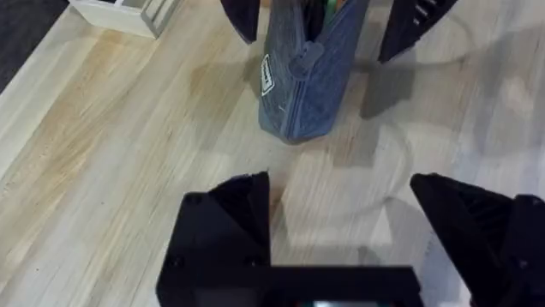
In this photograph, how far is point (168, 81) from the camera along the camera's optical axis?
38.0 centimetres

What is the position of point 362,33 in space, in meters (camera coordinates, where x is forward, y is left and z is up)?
(0.361, -0.104, 0.137)

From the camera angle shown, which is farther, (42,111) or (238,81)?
(42,111)

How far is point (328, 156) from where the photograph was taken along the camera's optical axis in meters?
0.316

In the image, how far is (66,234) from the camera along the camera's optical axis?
32.8 cm

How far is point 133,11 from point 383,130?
319 millimetres

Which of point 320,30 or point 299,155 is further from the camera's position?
point 299,155

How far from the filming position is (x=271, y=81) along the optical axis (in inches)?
11.63

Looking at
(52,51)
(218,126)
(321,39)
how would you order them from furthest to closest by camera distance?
(52,51), (218,126), (321,39)

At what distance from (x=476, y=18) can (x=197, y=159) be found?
0.344 m

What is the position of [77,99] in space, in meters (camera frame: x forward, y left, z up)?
(0.392, 0.245, 0.068)

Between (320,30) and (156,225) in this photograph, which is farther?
(156,225)

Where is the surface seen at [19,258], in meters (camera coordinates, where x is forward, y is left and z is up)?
(0.326, 0.267, -0.111)

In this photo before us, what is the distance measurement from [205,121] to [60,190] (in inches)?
7.09

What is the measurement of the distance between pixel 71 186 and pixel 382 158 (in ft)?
1.108

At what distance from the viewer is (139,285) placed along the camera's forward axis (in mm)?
298

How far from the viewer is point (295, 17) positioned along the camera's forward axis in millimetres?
264

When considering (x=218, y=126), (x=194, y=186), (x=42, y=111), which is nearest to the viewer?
(x=194, y=186)

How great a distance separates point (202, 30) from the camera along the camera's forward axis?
1.312 ft

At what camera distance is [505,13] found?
344mm

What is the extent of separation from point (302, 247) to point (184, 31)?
305mm

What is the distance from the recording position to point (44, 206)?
344mm

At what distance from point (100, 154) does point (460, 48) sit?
41.5 cm
